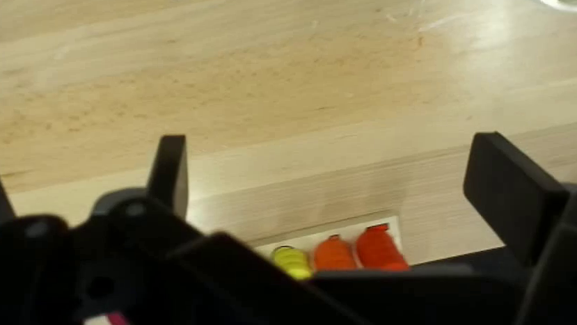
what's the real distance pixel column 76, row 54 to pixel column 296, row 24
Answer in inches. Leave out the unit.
7.1
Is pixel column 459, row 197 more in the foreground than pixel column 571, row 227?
No
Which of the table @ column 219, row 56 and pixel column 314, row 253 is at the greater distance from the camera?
pixel column 314, row 253
